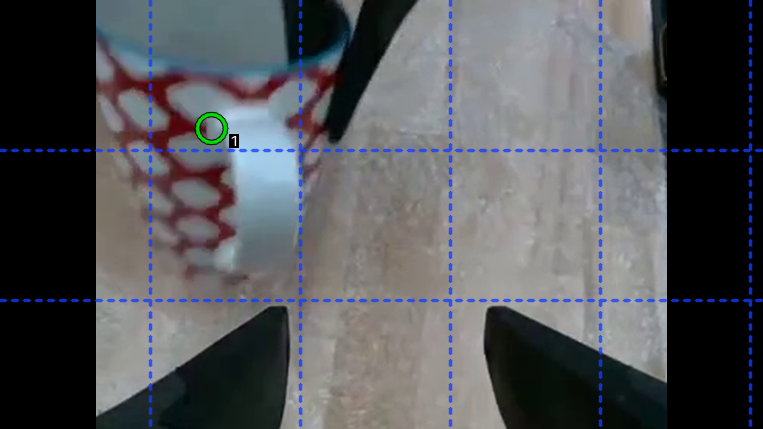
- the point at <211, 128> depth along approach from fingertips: 0.04 meters
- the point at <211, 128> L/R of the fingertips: left
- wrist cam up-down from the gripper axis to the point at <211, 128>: up by 0.04 meters
